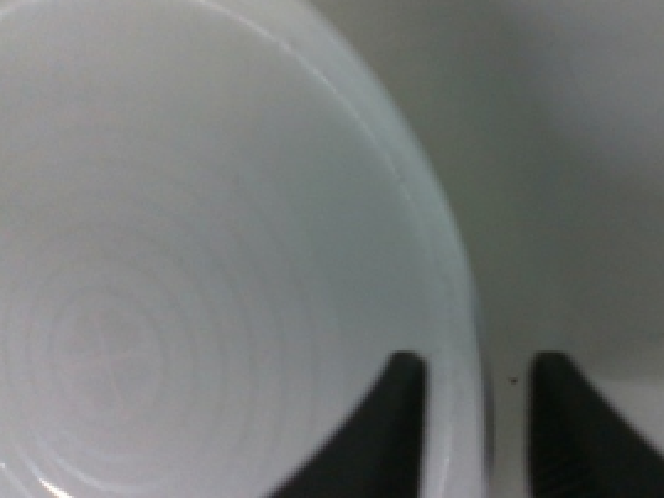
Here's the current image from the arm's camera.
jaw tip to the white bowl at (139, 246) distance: 3 in.
